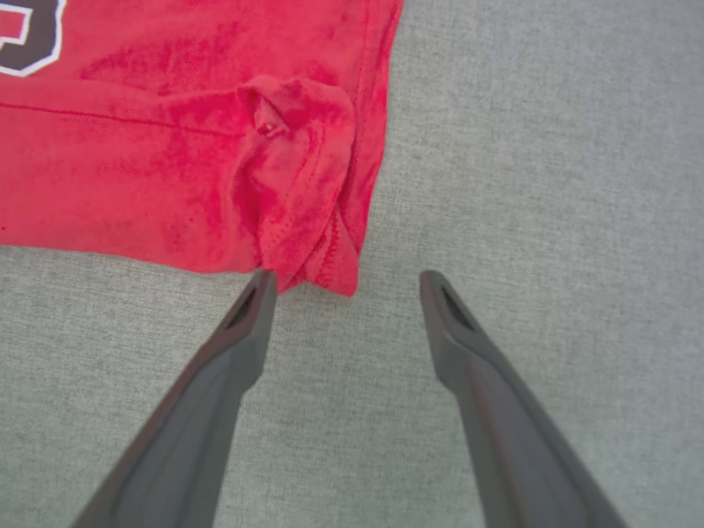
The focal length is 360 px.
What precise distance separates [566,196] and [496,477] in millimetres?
138

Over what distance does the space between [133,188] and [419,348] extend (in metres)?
0.131

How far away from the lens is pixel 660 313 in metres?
0.164

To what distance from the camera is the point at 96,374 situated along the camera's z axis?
13.7 cm

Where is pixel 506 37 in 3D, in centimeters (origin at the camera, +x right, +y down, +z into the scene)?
(7.1, -10.4, 16.3)

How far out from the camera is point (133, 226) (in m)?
0.134

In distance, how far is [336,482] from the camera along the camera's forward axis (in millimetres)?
148

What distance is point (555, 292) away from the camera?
158 mm

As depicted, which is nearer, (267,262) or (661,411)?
(267,262)

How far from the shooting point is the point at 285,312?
14.4 centimetres

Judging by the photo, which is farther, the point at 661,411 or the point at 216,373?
the point at 661,411

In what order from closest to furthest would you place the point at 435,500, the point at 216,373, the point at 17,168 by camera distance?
the point at 216,373
the point at 17,168
the point at 435,500

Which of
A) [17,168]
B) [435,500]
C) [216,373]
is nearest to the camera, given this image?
[216,373]

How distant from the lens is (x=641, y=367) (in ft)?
0.533

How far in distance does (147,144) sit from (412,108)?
0.358 feet

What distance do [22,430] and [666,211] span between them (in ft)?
0.976

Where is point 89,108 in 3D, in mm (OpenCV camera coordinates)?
(-103, -61, 134)

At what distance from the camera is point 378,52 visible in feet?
0.489

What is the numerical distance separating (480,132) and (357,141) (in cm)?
5.7

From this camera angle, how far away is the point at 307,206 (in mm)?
126

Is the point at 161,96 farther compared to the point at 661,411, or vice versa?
the point at 661,411

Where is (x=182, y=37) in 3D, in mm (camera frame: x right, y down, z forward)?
(-68, -90, 138)
